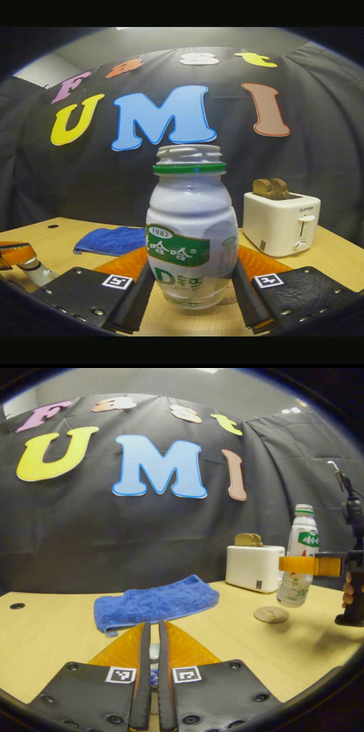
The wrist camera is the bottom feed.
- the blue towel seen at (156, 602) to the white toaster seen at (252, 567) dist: 0.343 m
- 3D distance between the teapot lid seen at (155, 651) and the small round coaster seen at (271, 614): 0.353 m
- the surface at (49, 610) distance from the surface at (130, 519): 0.419 m
